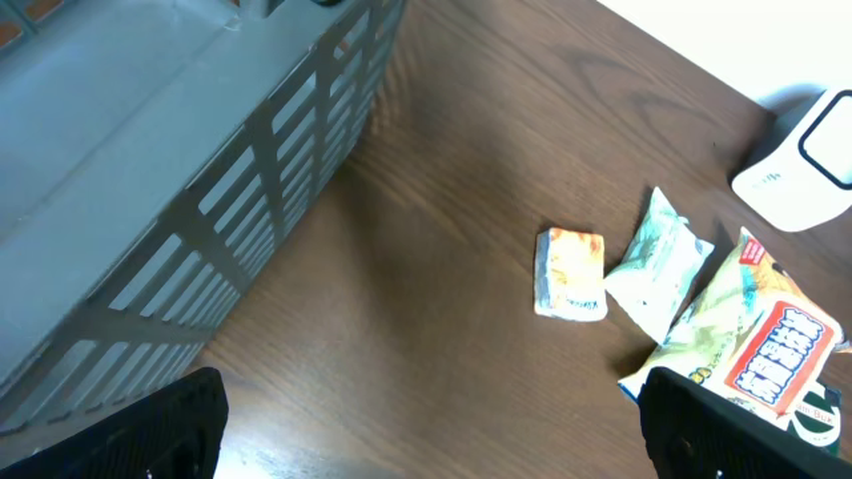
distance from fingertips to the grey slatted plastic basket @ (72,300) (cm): 7
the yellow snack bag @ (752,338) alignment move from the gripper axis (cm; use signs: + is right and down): 28, 17
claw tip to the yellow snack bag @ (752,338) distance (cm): 39
